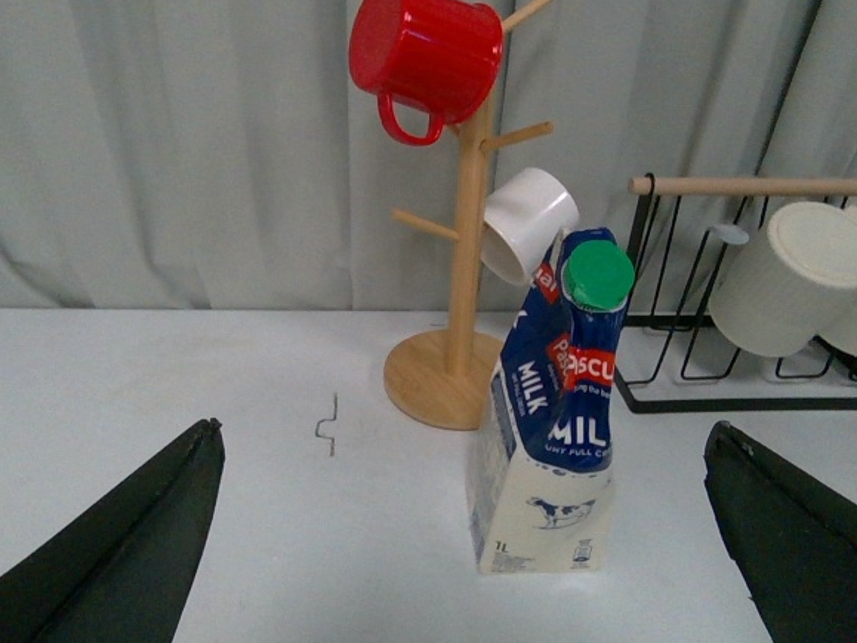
[request] To set a cup down as far from the green cap at (x=598, y=270) as possible, which side of the image should it go on, left or right?
[1] right [2] left
[reply] [2]
[request] Suppose a toy car drives from the green cap at (x=598, y=270) straight to the photo's left side. Does it have to cross the middle of the photo?
[1] no [2] yes
[reply] [2]
